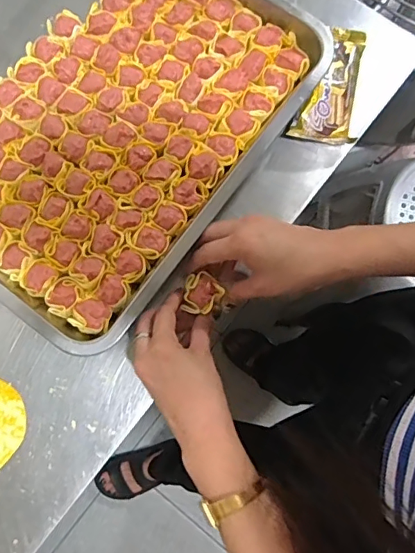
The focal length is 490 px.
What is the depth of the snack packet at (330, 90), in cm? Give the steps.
Edges: (334, 28), (317, 142)
True size ~ 11.5 cm
Size in pixels = sqrt((334 - 317)**2 + (142 - 28)**2) = 115 px
Depth = focal length * true size / size in pixels = 490 * 11.5 / 115 = 49.0 cm
